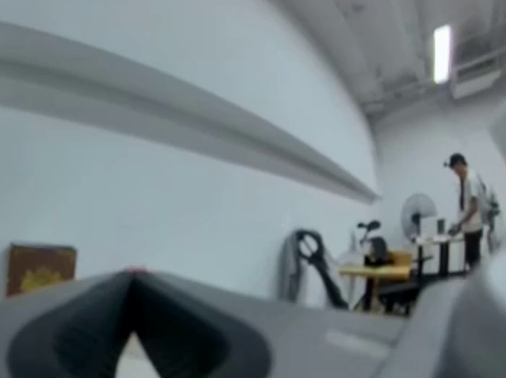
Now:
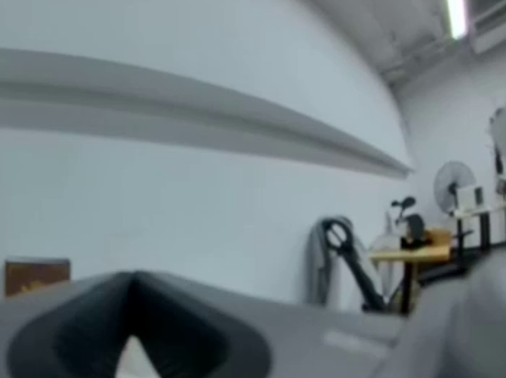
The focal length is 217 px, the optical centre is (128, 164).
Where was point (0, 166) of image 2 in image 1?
[10, 148]
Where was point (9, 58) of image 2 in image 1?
[35, 40]
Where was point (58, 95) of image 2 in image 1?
[73, 86]
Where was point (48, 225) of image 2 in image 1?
[54, 213]
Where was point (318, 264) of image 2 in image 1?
[290, 271]
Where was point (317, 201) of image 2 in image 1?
[292, 214]
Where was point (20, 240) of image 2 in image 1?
[25, 225]
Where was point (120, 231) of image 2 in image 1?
[122, 224]
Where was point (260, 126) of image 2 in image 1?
[250, 140]
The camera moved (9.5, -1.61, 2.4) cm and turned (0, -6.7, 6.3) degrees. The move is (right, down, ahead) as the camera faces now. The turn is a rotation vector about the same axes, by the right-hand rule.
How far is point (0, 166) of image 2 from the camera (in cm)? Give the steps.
Same point in image 1: (10, 148)
Lens distortion: too large to triangulate
Estimated depth ≈ 53.1 cm
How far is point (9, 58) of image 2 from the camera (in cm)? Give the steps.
Same point in image 1: (35, 40)
Lens distortion: too large to triangulate
Estimated depth ≈ 48.5 cm
